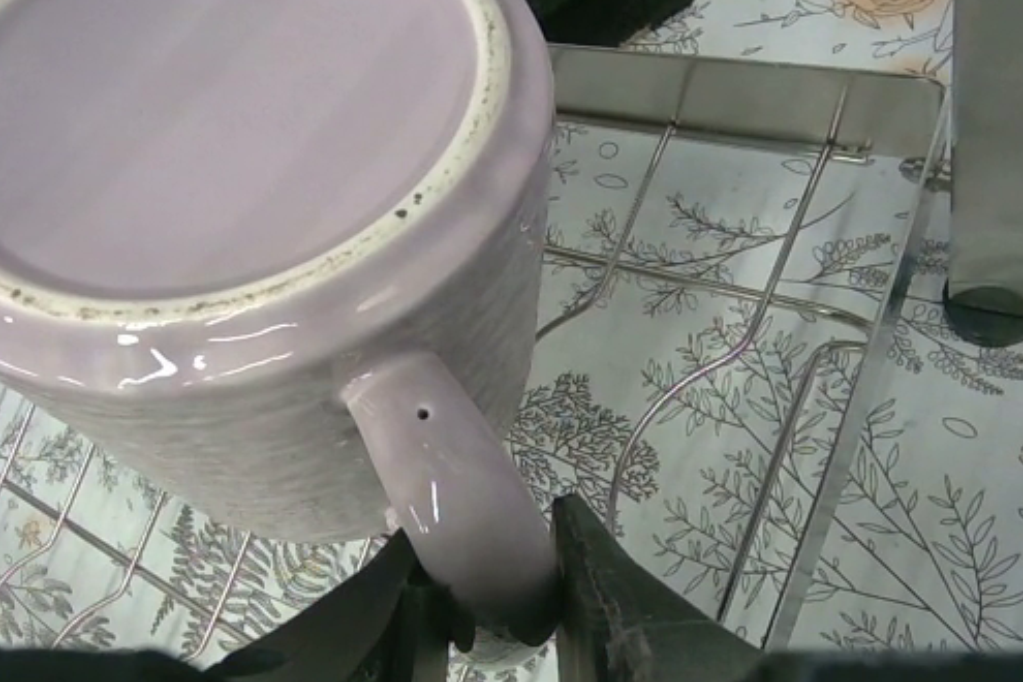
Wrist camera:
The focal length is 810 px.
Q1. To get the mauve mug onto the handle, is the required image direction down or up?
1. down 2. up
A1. 1

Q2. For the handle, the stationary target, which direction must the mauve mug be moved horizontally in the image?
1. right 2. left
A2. 1

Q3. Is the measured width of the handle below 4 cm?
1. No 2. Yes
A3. 2

